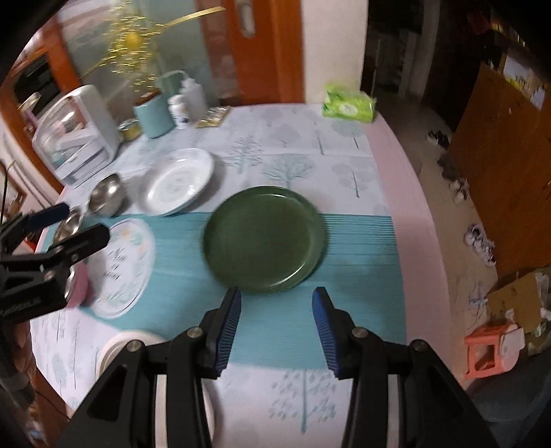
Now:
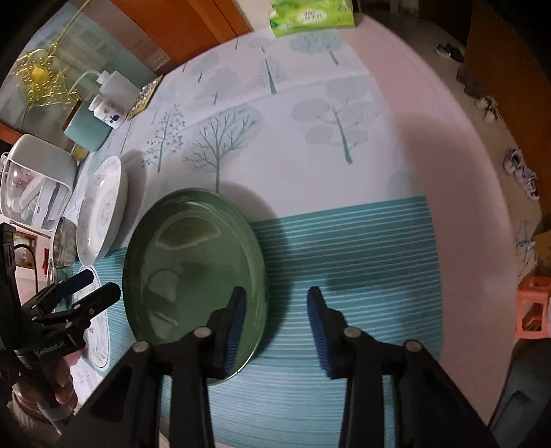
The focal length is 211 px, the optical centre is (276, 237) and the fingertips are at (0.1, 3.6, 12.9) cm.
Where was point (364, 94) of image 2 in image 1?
[368, 167]
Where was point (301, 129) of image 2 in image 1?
[336, 177]
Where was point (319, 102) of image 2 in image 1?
[346, 166]
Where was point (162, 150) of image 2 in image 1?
[243, 161]
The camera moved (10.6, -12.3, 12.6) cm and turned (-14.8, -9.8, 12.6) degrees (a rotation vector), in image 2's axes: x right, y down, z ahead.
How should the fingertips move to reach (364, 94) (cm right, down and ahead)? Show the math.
Same point in image 1: (368, 167)
Lens distortion: large, but it mostly cancels out here
Corrected for the turn = (368, 167) rotated by (14.8, 9.8, -12.6) degrees = (404, 59)
Disparity in x = 404 - 364 = 40 px
Pixels from centre = 404 - 276 = 128 px
Depth = (focal length × move right - pixels from centre × move ahead) / disparity = (211 × 10.6 - 128 × 12.6) / 40 = (2236.6 - 1612.8) / 40 = 623.8 / 40 = 15.6 cm
Right of the camera ≈ 8.4 cm
Down from the camera ≈ -13.7 cm
From the fingertips = (right, down, depth) - fingertips = (8.4, -13.7, 15.6) - (0.1, 3.6, 12.9) = (8.3, -17.3, 2.7) cm
Between the fingers? no
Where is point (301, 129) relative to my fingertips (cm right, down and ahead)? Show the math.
Same point in image 1: (336, 177)
Lens distortion: large, but it mostly cancels out here
Corrected for the turn = (336, 177) rotated by (14.8, 9.8, -12.6) degrees = (364, 86)
Disparity in x = 364 - 301 = 63 px
Pixels from centre = 364 - 276 = 88 px
Depth = (focal length × move right - pixels from centre × move ahead) / disparity = (211 × 10.6 - 88 × 12.6) / 63 = (2236.6 - 1108.8) / 63 = 1127.8 / 63 = 17.9 cm
Right of the camera ≈ 2.3 cm
Down from the camera ≈ -10.2 cm
From the fingertips = (right, down, depth) - fingertips = (2.3, -10.2, 17.9) - (0.1, 3.6, 12.9) = (2.2, -13.8, 5.0) cm
Between the fingers? no
